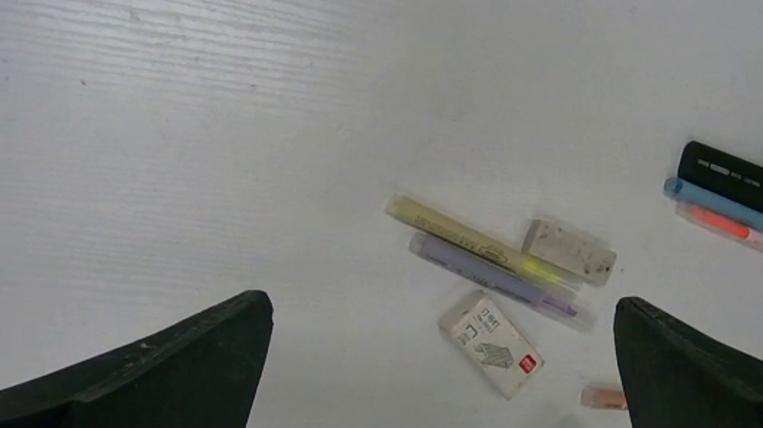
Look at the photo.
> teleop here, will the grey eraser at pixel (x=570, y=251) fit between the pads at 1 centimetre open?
nope
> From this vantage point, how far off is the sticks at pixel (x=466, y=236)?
around 303 millimetres
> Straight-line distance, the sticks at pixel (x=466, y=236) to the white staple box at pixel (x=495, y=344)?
around 60 millimetres
